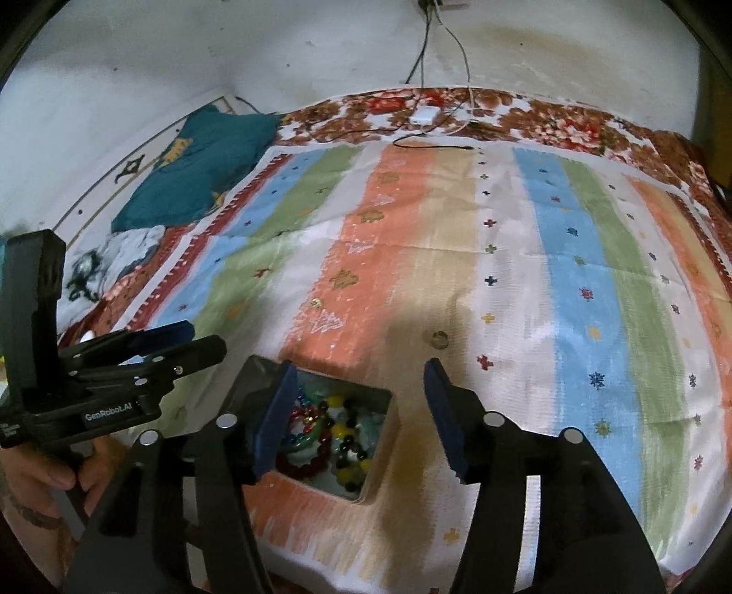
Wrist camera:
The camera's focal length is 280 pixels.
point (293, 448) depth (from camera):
241 millimetres.
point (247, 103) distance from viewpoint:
983 millimetres.
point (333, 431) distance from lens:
231 millimetres.
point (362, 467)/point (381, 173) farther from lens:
Point (381, 173).
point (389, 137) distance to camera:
680 millimetres.
